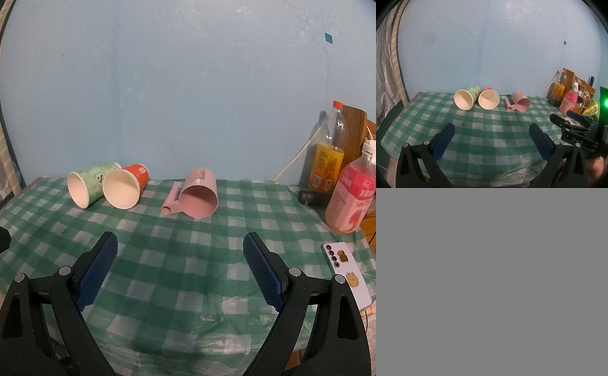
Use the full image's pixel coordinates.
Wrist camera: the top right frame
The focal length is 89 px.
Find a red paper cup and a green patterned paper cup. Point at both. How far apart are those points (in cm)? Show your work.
Red paper cup: at (488, 98), depth ≈ 42.4 cm
Green patterned paper cup: at (467, 98), depth ≈ 38.8 cm
Gap in the image plane ≈ 9.7 cm
Depth gap = 42.4 − 38.8 = 3.6 cm
Distance = √(gap in the image plane² + depth gap²) = √(9.7² + 3.6²) = 10.3 cm
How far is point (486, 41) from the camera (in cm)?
36.9
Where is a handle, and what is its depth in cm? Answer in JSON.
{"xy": [507, 104], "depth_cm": 41.8}
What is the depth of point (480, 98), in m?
0.378
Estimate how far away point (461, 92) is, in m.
0.340
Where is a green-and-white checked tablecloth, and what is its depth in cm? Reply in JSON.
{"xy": [486, 135], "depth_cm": 26.1}
